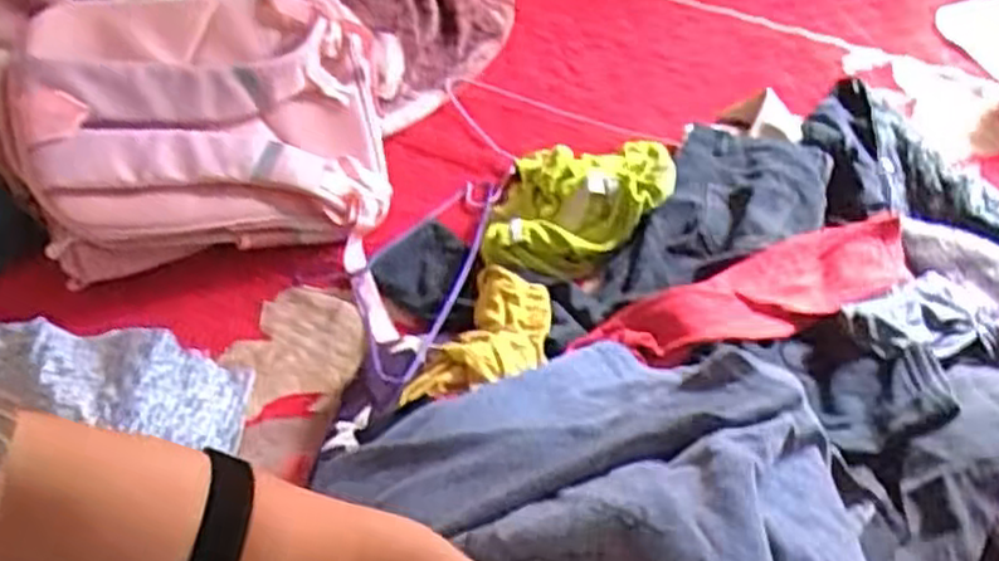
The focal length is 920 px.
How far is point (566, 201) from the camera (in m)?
1.140
